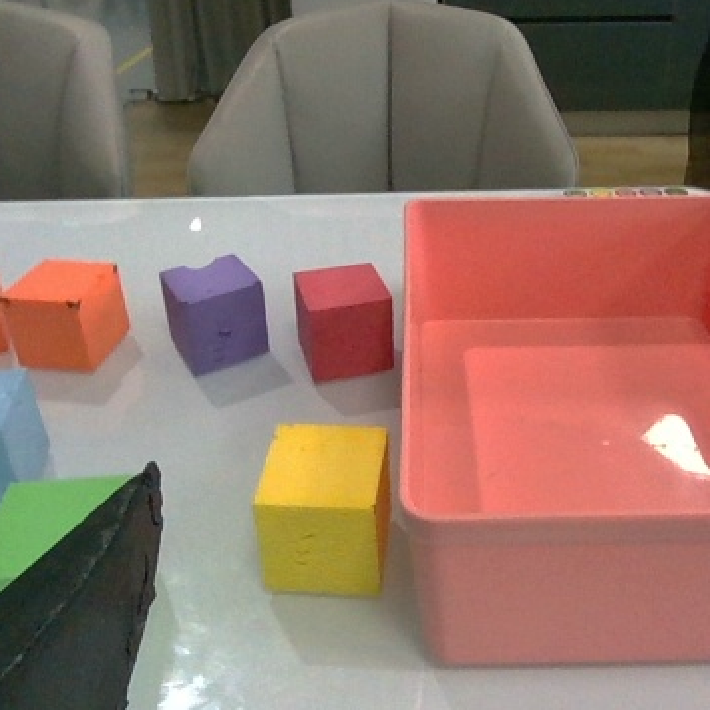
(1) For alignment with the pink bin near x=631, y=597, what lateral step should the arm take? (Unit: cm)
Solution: 9.4 centimetres to the right.
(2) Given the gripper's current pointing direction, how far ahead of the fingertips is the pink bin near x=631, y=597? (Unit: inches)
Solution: 6.1 inches.
